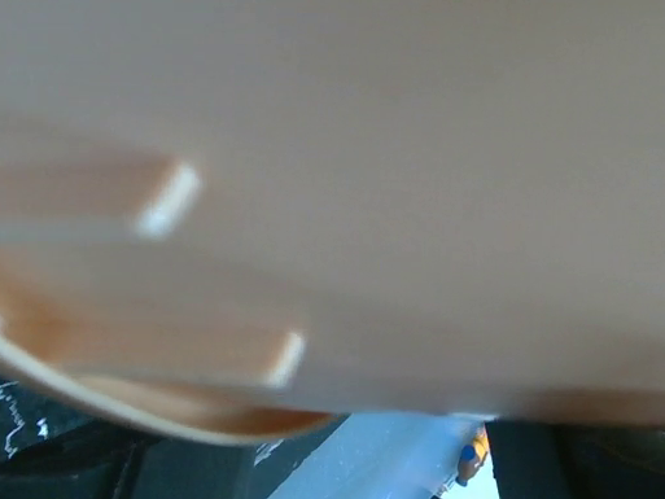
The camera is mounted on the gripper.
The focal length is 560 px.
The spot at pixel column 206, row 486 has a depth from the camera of 3.9 in.
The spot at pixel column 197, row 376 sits 2.5 in from the camera.
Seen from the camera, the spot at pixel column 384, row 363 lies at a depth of 2.7 in.
